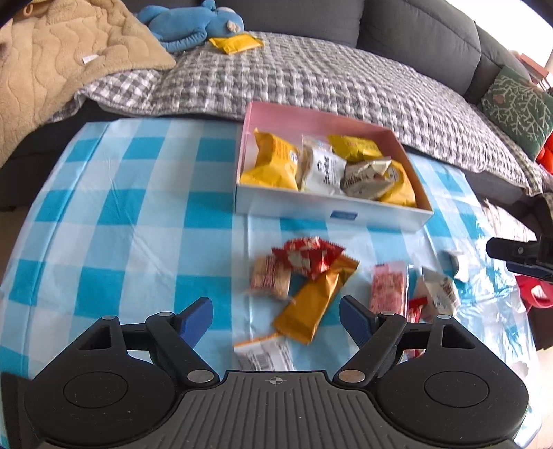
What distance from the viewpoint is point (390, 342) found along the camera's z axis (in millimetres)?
74

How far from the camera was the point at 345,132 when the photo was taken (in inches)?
15.73

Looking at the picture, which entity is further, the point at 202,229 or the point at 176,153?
the point at 176,153

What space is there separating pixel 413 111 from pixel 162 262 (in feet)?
1.723

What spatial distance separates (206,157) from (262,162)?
11.0 cm

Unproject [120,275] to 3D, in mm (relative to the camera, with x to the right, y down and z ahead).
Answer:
(-157, 37, 225)

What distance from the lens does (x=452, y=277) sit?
29.1 cm

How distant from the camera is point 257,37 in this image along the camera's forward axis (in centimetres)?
57.6

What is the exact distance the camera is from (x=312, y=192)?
0.862 ft

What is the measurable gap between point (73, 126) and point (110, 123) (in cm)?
9.9

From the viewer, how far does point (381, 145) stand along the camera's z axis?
411mm

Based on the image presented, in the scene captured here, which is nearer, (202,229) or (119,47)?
(202,229)

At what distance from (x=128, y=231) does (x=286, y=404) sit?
26.6 cm

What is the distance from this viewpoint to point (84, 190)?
0.268 metres

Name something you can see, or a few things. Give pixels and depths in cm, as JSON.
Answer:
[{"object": "cracker pack", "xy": [271, 280], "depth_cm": 23.5}, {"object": "orange-gold bar", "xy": [318, 301], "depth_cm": 23.6}, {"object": "blue-checked tablecloth", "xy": [114, 214], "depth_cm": 26.0}, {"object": "barcode-labelled packet", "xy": [264, 352], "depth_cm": 20.9}, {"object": "pink box", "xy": [332, 207], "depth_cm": 27.9}, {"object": "pink-red pack", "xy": [387, 290], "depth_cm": 22.7}]

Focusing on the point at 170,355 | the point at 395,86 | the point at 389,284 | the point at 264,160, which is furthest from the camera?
the point at 395,86

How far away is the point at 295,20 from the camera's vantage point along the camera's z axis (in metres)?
0.606

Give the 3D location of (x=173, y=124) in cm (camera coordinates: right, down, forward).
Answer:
(-16.7, -18.6, 36.6)
